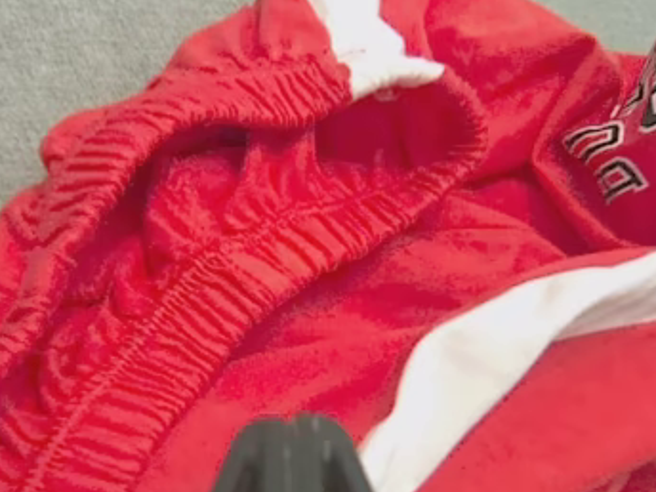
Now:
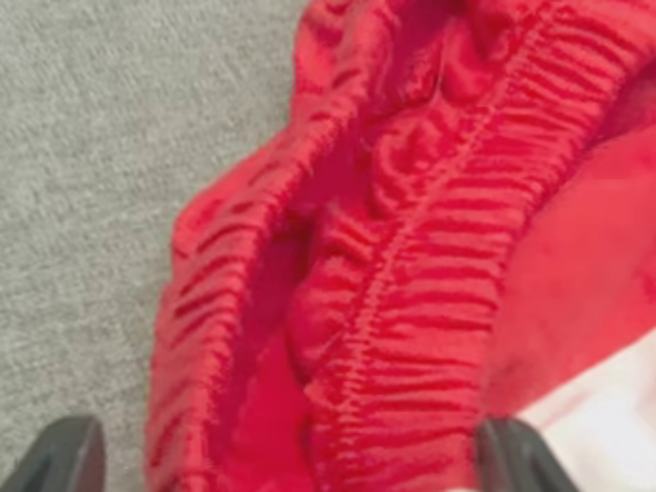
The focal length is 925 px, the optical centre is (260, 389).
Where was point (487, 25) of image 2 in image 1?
[155, 255]
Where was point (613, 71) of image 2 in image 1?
[242, 319]
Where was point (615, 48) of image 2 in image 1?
[246, 301]
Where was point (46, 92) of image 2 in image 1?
out of view
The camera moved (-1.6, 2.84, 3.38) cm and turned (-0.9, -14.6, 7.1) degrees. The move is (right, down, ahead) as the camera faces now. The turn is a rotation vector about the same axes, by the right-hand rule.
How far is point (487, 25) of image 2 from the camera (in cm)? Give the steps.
Match in image 1: (155, 255)
Lens distortion: small
Without the rotation = (155, 255) rotated by (0.9, 14.6, -7.1) degrees = (375, 239)
Parallax in y = 239 - 25 = 214 px
Pixels from centre = 239 - 389 = -150 px
Depth = (focal length * move down - pixels from centre * move ahead) / parallax = (925 * 2.84 - (-150) * 3.38) / 214 = (2627 - (-507)) / 214 = 3134 / 214 = 14.6 cm
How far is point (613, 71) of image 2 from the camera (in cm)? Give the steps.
Match in image 1: (242, 319)
Lens distortion: small
Without the rotation = (242, 319) rotated by (0.9, 14.6, -7.1) degrees = (471, 290)
Parallax in y = 290 - 71 = 219 px
Pixels from centre = 290 - 389 = -99 px
Depth = (focal length * move down - pixels from centre * move ahead) / parallax = (925 * 2.84 - (-99) * 3.38) / 219 = (2627 - (-334.62)) / 219 = 2961.62 / 219 = 13.5 cm
